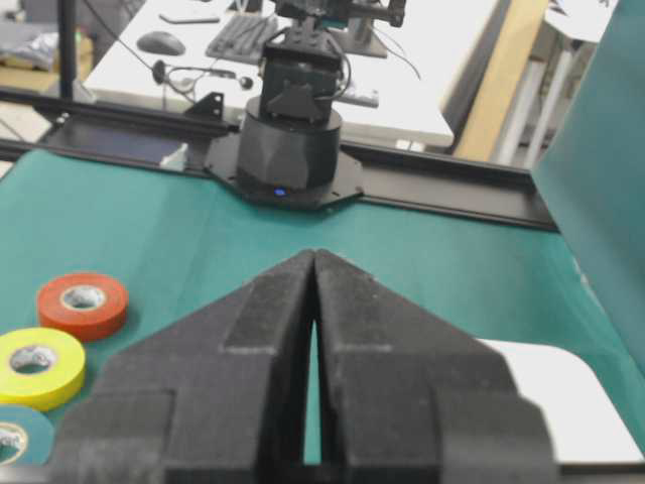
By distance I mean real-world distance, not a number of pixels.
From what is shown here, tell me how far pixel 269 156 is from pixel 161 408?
2.151 ft

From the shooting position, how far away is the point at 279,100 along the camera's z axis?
0.69 metres

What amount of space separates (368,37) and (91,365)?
1.18 meters

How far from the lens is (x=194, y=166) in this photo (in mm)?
809

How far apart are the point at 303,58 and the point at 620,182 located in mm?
323

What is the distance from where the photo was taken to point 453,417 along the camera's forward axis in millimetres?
78

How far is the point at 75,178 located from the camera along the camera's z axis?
0.74 meters

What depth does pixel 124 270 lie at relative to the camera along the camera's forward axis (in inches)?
23.88

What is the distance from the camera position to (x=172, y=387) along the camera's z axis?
3.19 inches

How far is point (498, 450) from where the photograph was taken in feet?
0.25

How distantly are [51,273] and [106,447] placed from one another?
1.811ft

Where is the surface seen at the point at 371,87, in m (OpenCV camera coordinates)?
(0.098, -0.325, 1.303)

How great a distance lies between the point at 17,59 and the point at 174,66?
1746 mm

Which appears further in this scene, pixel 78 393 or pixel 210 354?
pixel 78 393

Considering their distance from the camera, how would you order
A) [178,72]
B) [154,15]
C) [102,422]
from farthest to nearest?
[154,15] → [178,72] → [102,422]

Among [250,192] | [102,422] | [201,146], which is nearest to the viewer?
[102,422]

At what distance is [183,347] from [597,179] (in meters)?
0.57

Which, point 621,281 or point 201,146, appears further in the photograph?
point 201,146

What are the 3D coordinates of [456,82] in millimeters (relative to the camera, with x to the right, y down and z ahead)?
(388, -488, 1897)

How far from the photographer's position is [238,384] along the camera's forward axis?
0.08 m

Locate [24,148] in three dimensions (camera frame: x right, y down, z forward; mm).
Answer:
(-358, -123, 786)

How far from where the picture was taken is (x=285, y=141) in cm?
70.7

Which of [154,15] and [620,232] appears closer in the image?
[620,232]
